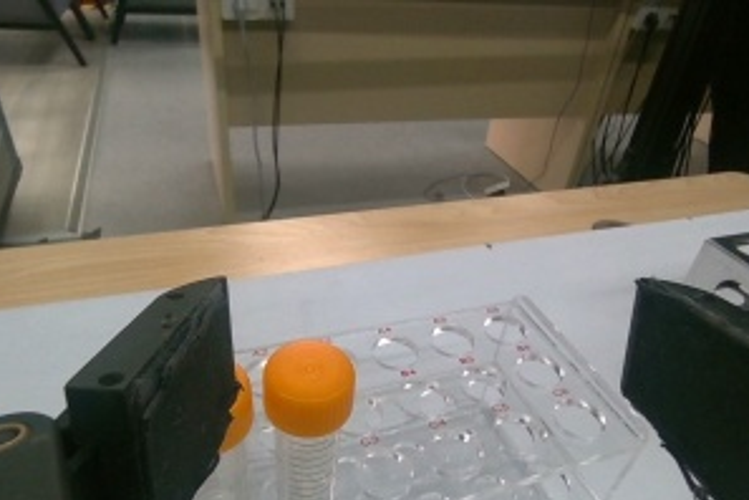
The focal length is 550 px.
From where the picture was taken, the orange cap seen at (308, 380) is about 5 inches away.
